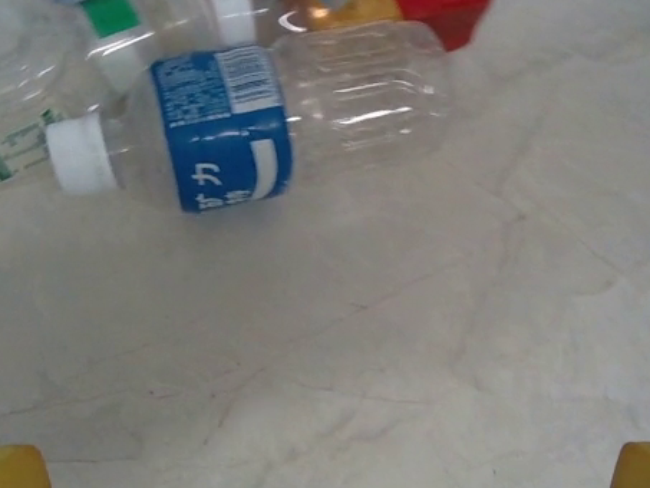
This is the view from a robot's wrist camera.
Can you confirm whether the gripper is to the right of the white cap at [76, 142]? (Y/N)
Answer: Y
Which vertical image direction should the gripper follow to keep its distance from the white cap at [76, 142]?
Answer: down
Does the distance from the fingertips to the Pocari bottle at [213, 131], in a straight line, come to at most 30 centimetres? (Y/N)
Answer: Y
